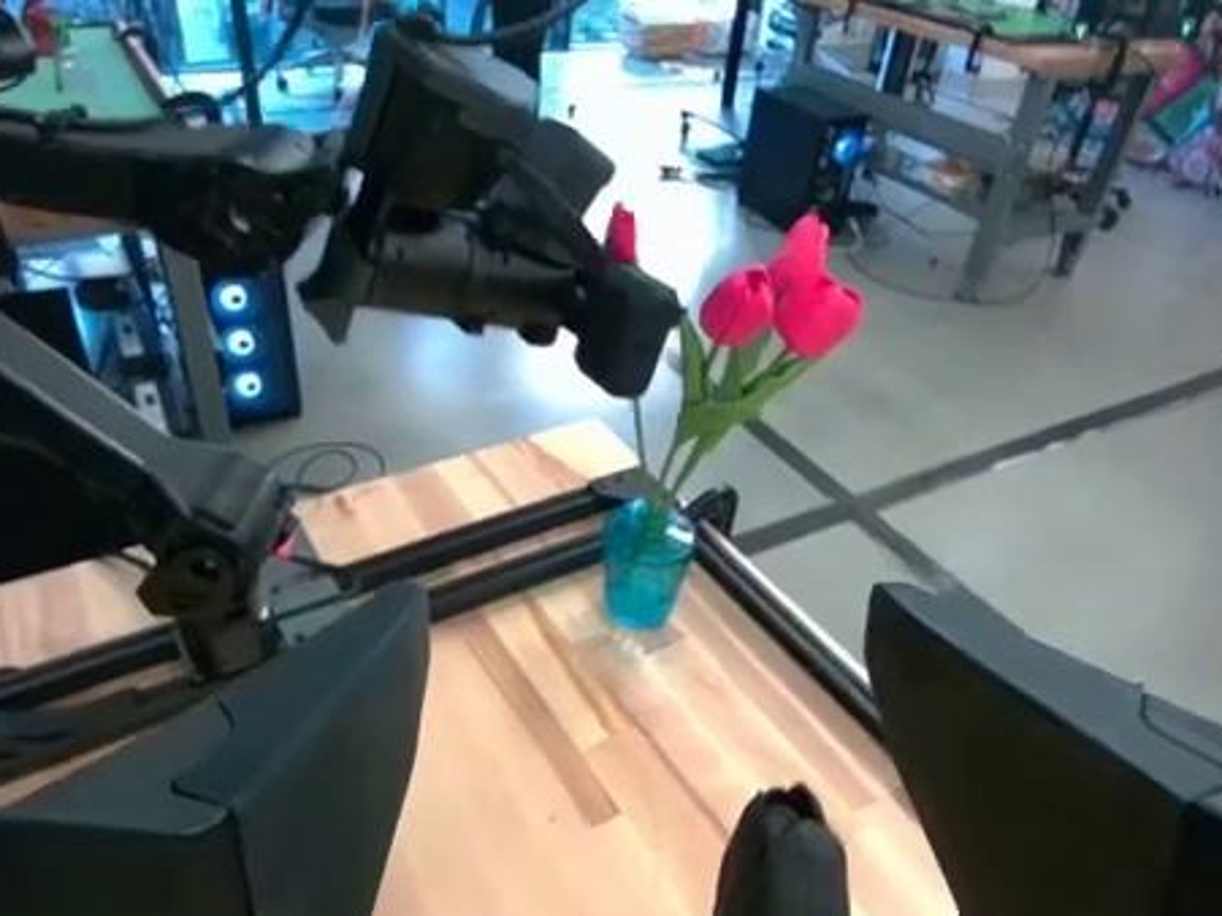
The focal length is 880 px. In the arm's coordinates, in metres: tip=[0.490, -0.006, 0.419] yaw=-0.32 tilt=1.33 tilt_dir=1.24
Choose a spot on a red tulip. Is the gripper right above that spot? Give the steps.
Red tulip: at (621, 237)
Where the gripper would land: below the picture
Error right in the picture ≈ 0.012 m
Error up in the picture ≈ 0.387 m
Picture right, in the arm's axes = (cos(yaw), sin(yaw)) = (cos(-0.32), sin(-0.32)) = (0.949, -0.315)
Picture up, in the arm's axes = (-sin(yaw), cos(yaw)) = (0.315, 0.949)
Move = error right × picture right + error up × picture up = 0.012 × (0.949, -0.315) + 0.387 × (0.315, 0.949) = (0.133, 0.363) m
Target = tip + move = (0.490, -0.006) + (0.133, 0.363) = (0.623, 0.357) m
Distance to move = √(0.133² + 0.363²) = 0.387 m
Lined up (within 0.02 m)? 0.387 ≥ 0.02, so no
